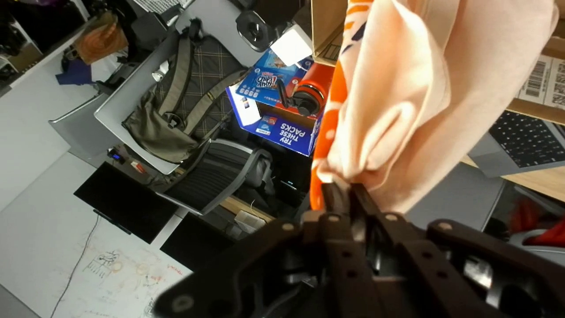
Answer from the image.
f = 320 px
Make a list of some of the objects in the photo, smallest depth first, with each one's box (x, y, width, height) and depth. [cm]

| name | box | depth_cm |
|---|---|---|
| cardboard box | [311, 0, 37, 66] | 55.4 |
| red water bottle | [277, 63, 57, 53] | 71.2 |
| laptop | [468, 111, 97, 66] | 82.5 |
| blue snack box | [237, 49, 76, 57] | 85.5 |
| cardboard box | [226, 84, 97, 72] | 94.1 |
| green backpack | [122, 34, 124, 129] | 152.5 |
| laptop | [49, 93, 72, 66] | 223.5 |
| black office chair | [162, 139, 112, 76] | 236.2 |
| black monitor | [160, 213, 75, 58] | 266.6 |
| black monitor | [74, 163, 103, 80] | 285.8 |
| whiteboard | [0, 153, 191, 165] | 314.0 |

